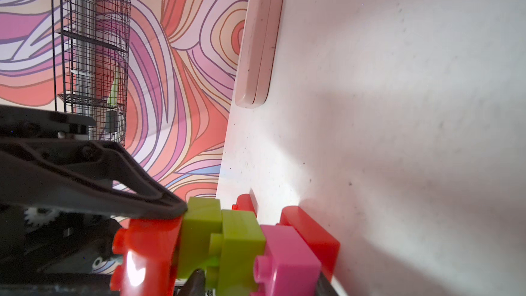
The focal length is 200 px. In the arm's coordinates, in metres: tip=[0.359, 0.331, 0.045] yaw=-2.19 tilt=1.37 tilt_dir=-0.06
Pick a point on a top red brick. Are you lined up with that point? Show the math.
Top red brick: pixel (149, 275)
Going straight down, the gripper lands at: (260, 279)
Offset right in the picture ~ 0.007 m (measured in the arm's xy plane; from this camera angle, the point appears left of the landing spot)
Offset up in the picture ~ 0.000 m
Picture right, in the arm's axes = (cos(yaw), sin(yaw)) = (cos(-2.19), sin(-2.19)) = (-0.580, -0.814)
Picture up, in the arm's axes = (-sin(yaw), cos(yaw)) = (0.814, -0.580)
Move = offset right * picture right + offset up * picture up = 0.007 * (-0.580, -0.814) + 0.000 * (0.814, -0.580) = (-0.004, -0.006) m
New position = tip + move = (0.359, 0.331) + (-0.004, -0.006) = (0.355, 0.325) m
Length of the move = sqrt((-0.004)**2 + (-0.006)**2) = 0.007 m
Lined up (within 0.02 m)? 0.007 < 0.02, so yes
